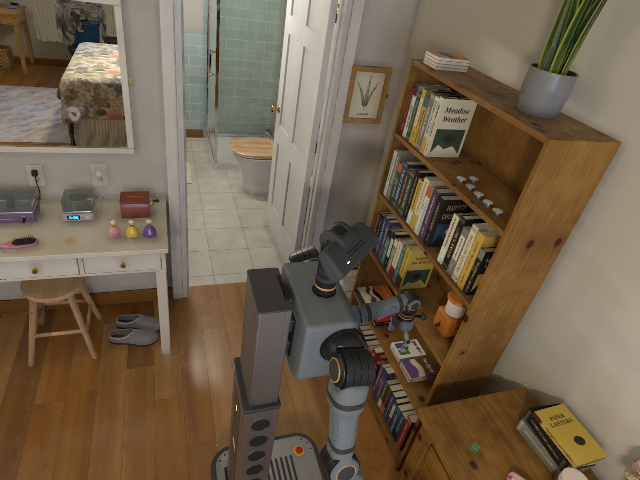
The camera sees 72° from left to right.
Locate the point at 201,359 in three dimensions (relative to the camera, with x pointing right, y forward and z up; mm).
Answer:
(-687, 2567, -693)

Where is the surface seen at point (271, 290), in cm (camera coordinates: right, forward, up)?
(-12.8, 116.6, -13.3)

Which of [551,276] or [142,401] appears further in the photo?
[142,401]

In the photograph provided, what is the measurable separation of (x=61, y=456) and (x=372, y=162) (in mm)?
2244

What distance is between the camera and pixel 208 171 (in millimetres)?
4474

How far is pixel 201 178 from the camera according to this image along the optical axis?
4.333 meters

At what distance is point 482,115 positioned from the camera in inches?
73.18

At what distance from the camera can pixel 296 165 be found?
2.974m

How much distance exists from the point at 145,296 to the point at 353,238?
214.2 centimetres

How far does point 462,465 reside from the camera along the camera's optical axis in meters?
1.404

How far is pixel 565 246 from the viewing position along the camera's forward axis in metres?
1.535

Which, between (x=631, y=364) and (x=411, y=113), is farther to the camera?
(x=411, y=113)

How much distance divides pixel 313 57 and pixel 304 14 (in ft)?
0.941

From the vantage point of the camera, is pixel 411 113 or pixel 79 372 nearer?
pixel 411 113

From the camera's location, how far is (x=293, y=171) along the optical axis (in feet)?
10.135

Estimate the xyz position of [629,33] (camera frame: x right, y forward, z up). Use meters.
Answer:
(0.903, 1.291, 0.602)

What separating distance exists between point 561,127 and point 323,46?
145.7cm

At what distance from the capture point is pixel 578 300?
149.7 centimetres

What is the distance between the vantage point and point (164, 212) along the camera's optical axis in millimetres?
2376

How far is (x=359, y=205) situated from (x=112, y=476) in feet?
6.586

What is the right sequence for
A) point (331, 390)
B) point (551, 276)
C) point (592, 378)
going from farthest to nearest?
1. point (551, 276)
2. point (592, 378)
3. point (331, 390)

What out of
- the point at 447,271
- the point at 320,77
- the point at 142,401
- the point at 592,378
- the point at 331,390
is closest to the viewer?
the point at 331,390

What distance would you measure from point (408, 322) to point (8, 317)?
7.710 feet
